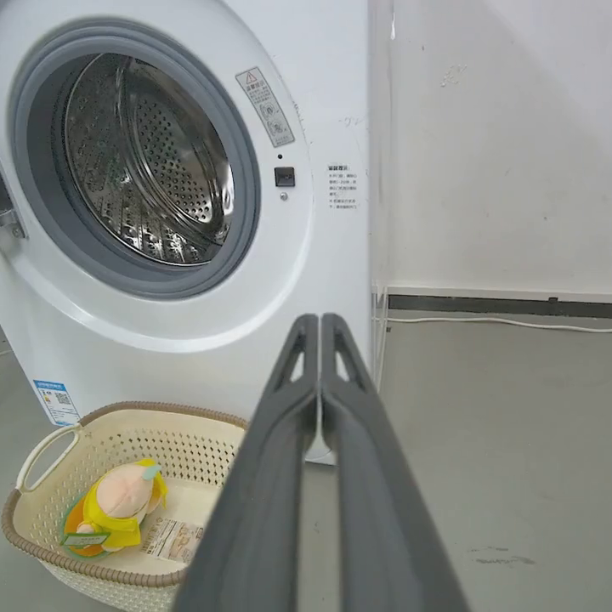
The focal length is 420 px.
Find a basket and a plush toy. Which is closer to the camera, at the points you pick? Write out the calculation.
Basket: pixel (189, 436), depth ≈ 64.5 cm
Plush toy: pixel (125, 495), depth ≈ 52.5 cm
Compare the depths: 52.5 < 64.5
Closer: plush toy
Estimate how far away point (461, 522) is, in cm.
60.3
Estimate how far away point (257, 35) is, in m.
0.389
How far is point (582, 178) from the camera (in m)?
0.864
